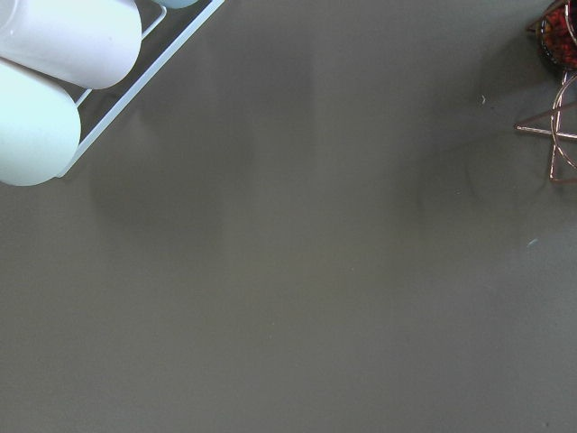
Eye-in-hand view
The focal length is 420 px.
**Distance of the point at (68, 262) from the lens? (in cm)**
Along the camera's viewing axis, the point at (68, 262) is 36.8 cm out.

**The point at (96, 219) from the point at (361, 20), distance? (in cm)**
The point at (96, 219) and the point at (361, 20) sit about 29.4 cm from each other.

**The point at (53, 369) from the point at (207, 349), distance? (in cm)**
A string stretched from the point at (53, 369) to the point at (207, 349) would measure 13.6 cm.

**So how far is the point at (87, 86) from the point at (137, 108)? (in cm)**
The point at (137, 108) lies at a distance from the point at (87, 86) of about 8.4 cm.

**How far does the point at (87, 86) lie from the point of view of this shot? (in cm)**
The estimated depth of the point at (87, 86) from the camera is 28.5 cm.

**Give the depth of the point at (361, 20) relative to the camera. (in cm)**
The point at (361, 20) has a depth from the camera of 37.5 cm.

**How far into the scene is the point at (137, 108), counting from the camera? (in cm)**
From the lens, the point at (137, 108) is about 36.9 cm away.

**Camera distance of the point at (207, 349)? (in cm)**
The depth of the point at (207, 349) is 37.3 cm.

